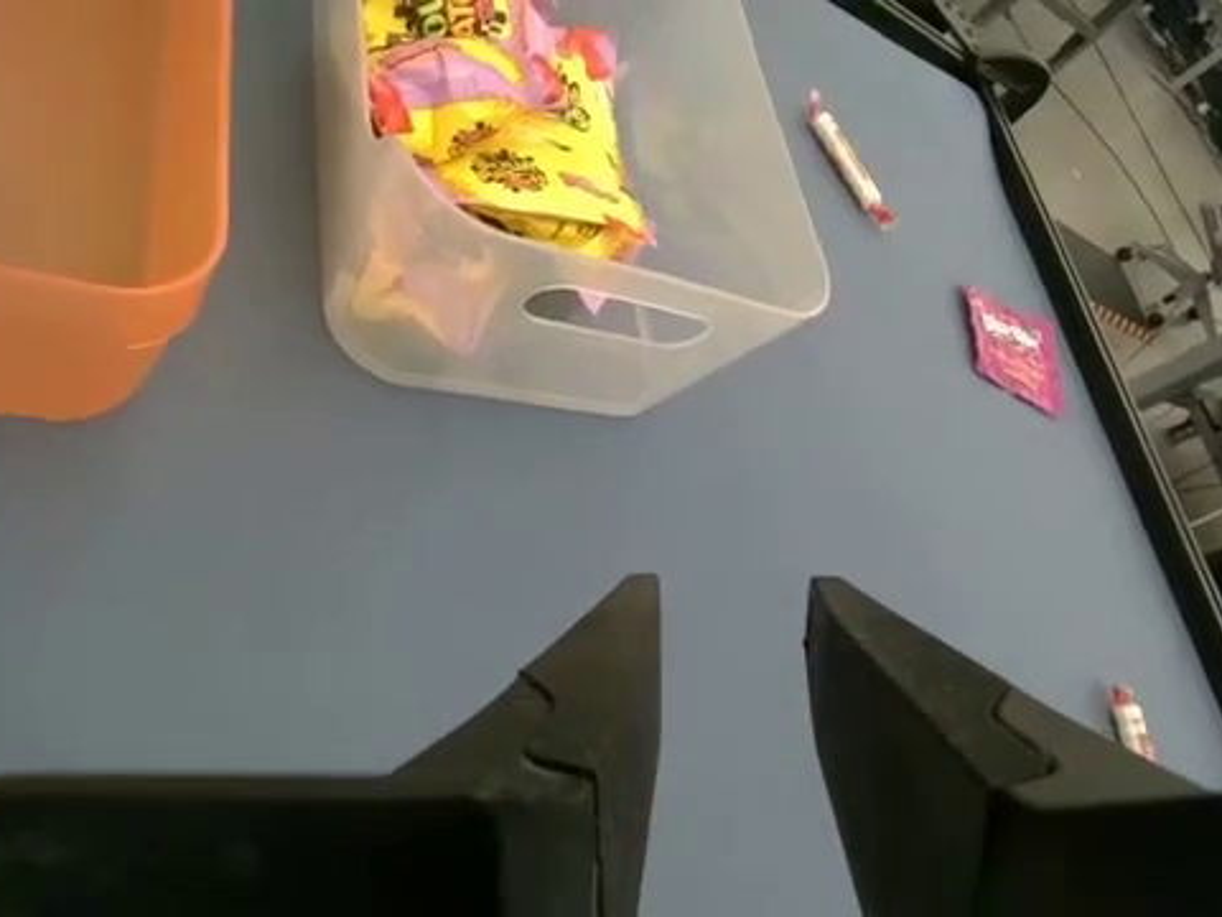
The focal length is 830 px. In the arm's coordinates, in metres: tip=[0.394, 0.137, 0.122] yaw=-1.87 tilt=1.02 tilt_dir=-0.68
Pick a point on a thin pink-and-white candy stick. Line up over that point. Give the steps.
Thin pink-and-white candy stick: pixel (823, 123)
Where the gripper would land: (429, 772)
Offset right in the picture: about 0.176 m
Offset up in the picture: about 0.378 m
Picture right, in the arm's axes = (cos(yaw), sin(yaw)) = (cos(-1.87), sin(-1.87)) = (-0.295, -0.956)
Picture up, in the arm's axes = (-sin(yaw), cos(yaw)) = (0.956, -0.295)
Move = offset right * picture right + offset up * picture up = 0.176 * (-0.295, -0.956) + 0.378 * (0.956, -0.295) = (0.309, -0.280) m
New position = tip + move = (0.394, 0.137) + (0.309, -0.280) = (0.703, -0.143) m
Length of the move = sqrt(0.309^2 + (-0.280)^2) = 0.417 m
Lined up before the move (within 0.02 m)? 0.417 >= 0.02, so no
